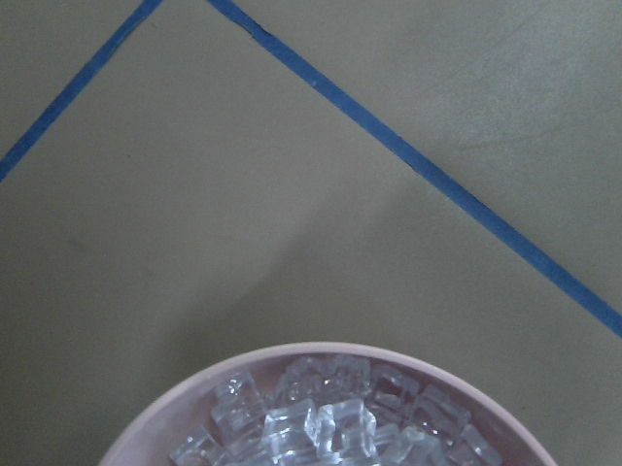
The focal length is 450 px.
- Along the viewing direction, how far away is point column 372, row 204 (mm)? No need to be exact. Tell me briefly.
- 267 millimeters.
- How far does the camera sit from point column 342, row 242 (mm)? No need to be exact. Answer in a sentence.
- Its depth is about 267 millimeters.
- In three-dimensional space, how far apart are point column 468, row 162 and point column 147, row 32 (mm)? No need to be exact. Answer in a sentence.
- It comes to 215 millimeters.
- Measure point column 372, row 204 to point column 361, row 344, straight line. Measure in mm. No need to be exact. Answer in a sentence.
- My estimate is 82 millimeters.
